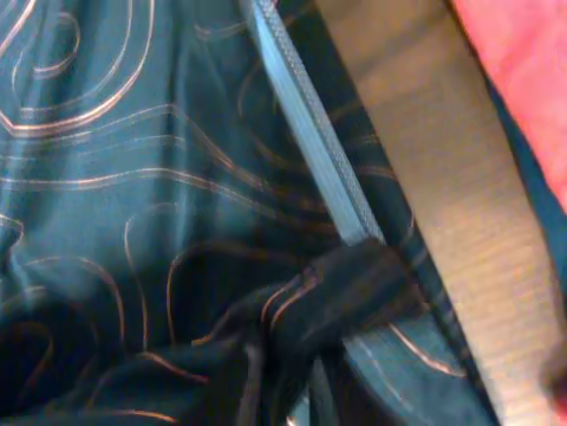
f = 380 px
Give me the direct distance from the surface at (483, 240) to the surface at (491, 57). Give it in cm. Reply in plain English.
It's about 7 centimetres.
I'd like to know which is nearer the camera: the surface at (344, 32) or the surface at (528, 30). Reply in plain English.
The surface at (528, 30) sits closer.
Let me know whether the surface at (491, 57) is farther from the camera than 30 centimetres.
Nope
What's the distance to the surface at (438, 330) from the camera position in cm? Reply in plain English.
15 centimetres, roughly.
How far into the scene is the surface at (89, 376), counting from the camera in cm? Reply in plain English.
17 centimetres or so.
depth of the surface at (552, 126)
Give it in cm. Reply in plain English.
Close to 12 centimetres.
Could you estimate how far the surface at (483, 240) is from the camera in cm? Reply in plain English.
Maybe 15 centimetres.
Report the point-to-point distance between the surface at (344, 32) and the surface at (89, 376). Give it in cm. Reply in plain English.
Straight line: 18 centimetres.
